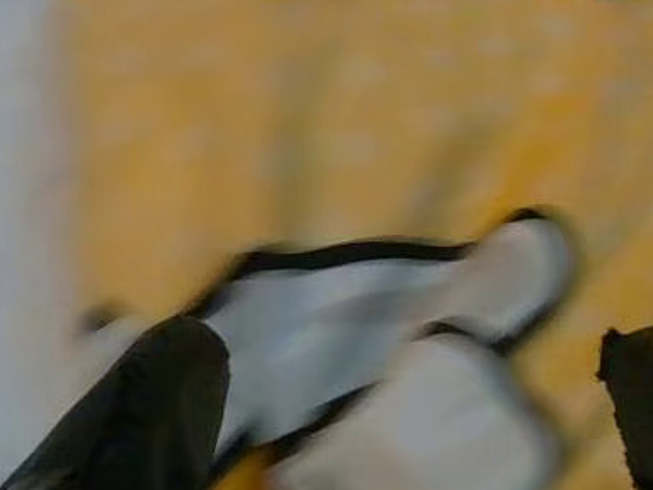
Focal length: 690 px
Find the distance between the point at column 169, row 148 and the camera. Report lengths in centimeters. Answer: Roughly 18 centimeters.
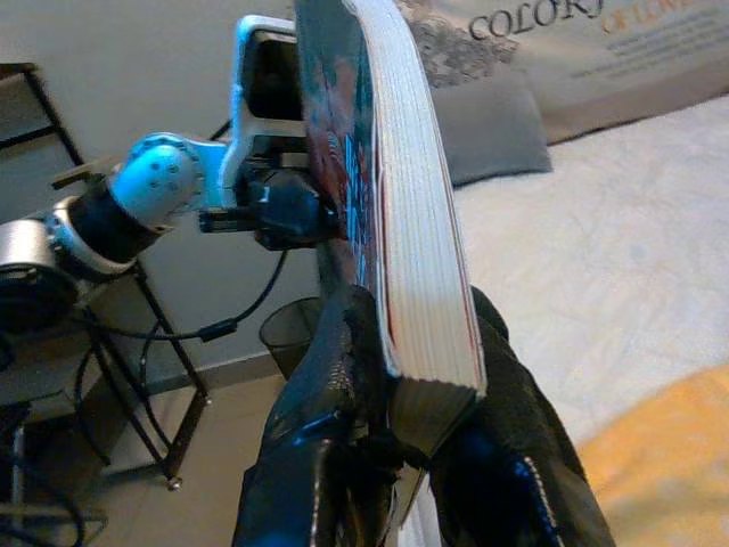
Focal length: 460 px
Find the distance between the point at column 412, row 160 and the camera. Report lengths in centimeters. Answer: Roughly 8 centimeters.
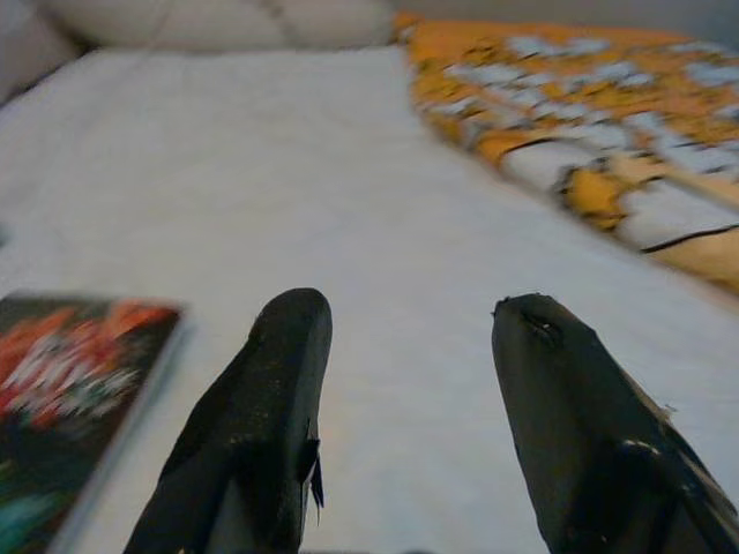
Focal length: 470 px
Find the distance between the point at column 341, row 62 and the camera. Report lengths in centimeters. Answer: Roughly 93 centimeters.
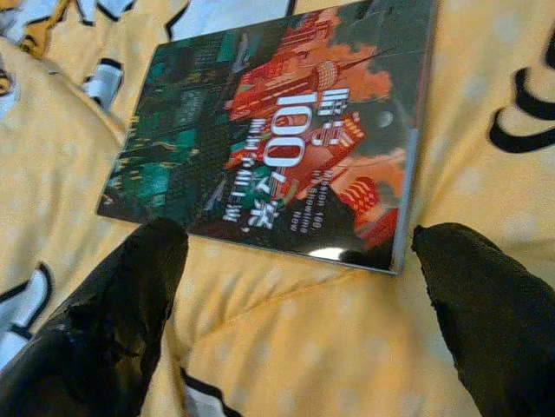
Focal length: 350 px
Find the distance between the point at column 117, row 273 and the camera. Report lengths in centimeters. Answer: Roughly 7 centimeters.
